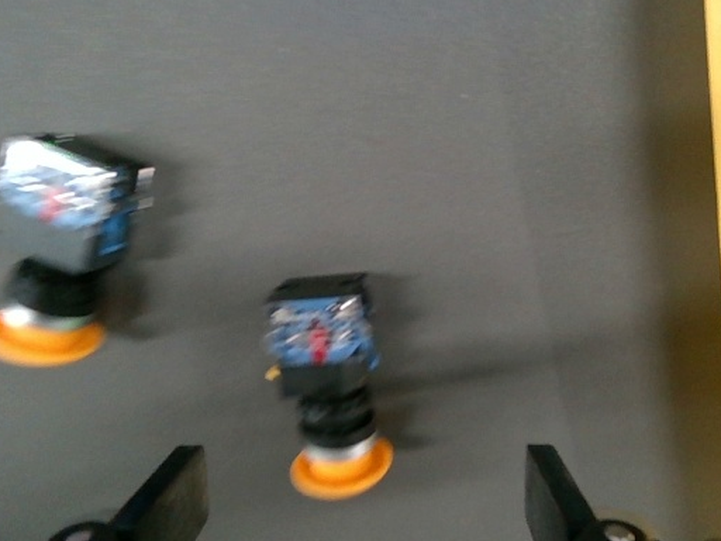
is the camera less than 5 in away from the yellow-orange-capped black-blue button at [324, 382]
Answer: nope
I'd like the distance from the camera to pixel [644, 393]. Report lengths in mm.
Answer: about 214 mm
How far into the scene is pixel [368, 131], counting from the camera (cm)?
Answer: about 19.6 cm
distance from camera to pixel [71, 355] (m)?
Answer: about 0.209 m
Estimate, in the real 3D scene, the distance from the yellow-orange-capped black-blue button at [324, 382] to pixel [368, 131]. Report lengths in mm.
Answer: about 92 mm
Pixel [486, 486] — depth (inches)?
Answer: about 9.3 in
